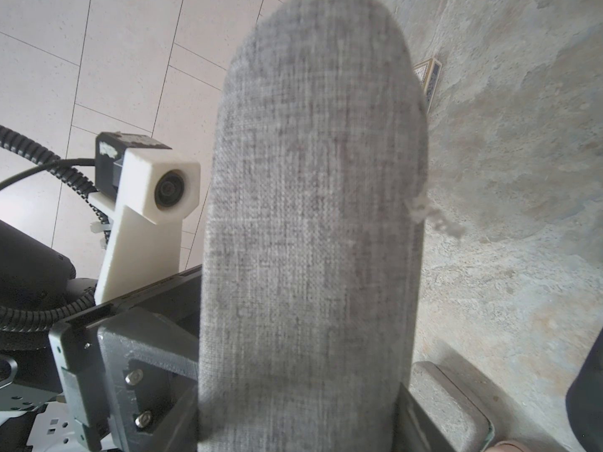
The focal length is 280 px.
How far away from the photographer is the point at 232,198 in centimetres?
6.8

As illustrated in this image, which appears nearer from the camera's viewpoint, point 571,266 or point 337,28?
point 337,28

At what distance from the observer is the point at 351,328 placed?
2.71 inches

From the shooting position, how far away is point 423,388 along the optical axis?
248 mm

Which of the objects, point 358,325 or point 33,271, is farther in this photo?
point 33,271

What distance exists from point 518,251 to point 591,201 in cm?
5.5

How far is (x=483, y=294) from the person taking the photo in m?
0.259

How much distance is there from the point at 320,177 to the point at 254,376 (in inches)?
1.95

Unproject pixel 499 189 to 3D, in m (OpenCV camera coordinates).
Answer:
(0.184, -0.031, 0.269)

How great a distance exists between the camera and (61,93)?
50.7cm

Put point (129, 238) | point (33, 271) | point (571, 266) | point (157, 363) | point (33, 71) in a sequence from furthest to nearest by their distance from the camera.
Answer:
point (33, 71) > point (571, 266) > point (33, 271) > point (129, 238) > point (157, 363)

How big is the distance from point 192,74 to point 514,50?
0.529 meters

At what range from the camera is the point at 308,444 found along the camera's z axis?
7.2 cm

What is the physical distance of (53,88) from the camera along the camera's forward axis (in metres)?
0.501

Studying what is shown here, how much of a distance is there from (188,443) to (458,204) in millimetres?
310

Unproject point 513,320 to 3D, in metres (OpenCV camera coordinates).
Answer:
(0.174, 0.073, 0.236)

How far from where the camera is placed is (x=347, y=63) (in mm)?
63

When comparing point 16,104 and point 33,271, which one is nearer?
point 33,271

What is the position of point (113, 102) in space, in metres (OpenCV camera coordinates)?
(-0.364, -0.223, 0.537)

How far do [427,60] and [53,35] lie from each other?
613 mm

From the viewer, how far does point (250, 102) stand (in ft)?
0.214

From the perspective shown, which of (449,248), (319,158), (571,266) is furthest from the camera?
(449,248)

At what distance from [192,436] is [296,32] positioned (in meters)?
0.097
